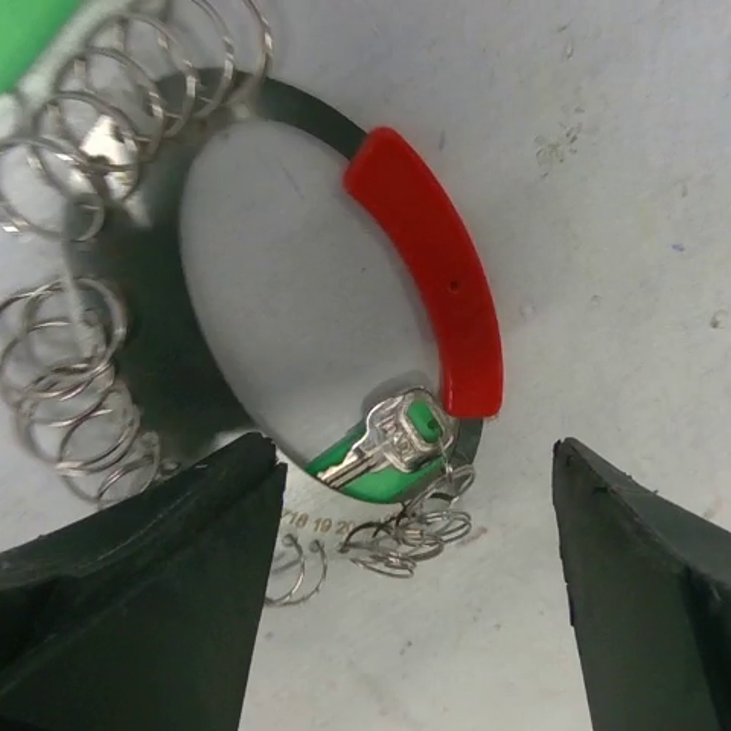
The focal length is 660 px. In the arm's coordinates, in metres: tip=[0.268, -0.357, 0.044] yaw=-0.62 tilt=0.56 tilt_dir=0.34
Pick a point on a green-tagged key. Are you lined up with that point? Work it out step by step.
Green-tagged key: pixel (0, 31)
Spot straight below the gripper: (376, 389)
Offset right in the picture ≈ -0.068 m
Offset up in the picture ≈ 0.084 m
Picture right, in the arm's axes = (cos(yaw), sin(yaw)) = (cos(-0.62), sin(-0.62)) = (0.814, -0.581)
Picture up, in the arm's axes = (-sin(yaw), cos(yaw)) = (0.581, 0.814)
Move = offset right × picture right + offset up × picture up = -0.068 × (0.814, -0.581) + 0.084 × (0.581, 0.814) = (-0.007, 0.108) m
New position = tip + move = (0.268, -0.357) + (-0.007, 0.108) = (0.261, -0.249) m
Length of the move = √((-0.007)² + 0.108²) = 0.108 m
Lined up (within 0.02 m)? 0.108 ≥ 0.02, so no
